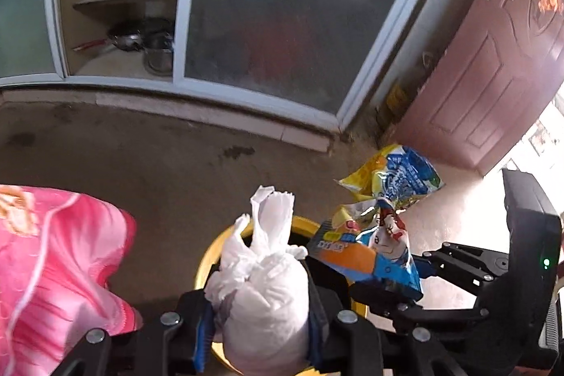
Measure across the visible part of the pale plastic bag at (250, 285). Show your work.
Physical size ≈ 4.0 cm
Opposite edges: (205, 287), (308, 284)
Size in the image = sqrt((308 - 205)^2 + (287 - 284)^2) = 103 px
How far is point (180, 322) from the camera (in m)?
0.073
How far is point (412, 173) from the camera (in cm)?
21.2
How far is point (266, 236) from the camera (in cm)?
11.9
